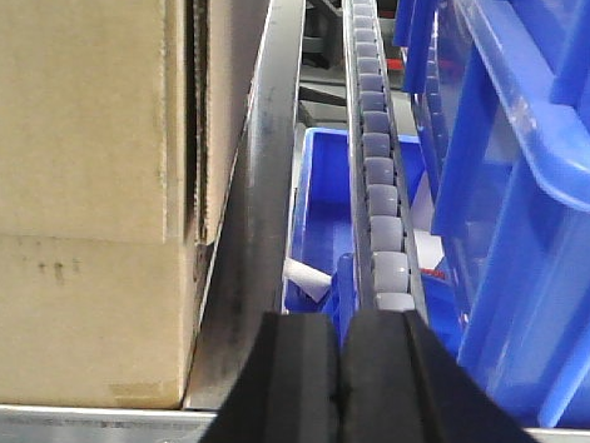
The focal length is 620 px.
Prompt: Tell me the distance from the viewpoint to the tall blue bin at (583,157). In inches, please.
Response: 7.4 in.

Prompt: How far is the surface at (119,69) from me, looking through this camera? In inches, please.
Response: 6.7 in.

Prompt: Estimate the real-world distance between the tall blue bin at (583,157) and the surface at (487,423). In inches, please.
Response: 5.4 in.

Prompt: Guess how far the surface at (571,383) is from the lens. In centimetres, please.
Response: 26.5 cm.

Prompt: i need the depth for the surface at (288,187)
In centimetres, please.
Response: 41.8 cm.

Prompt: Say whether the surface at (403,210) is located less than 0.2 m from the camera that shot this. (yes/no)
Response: No.

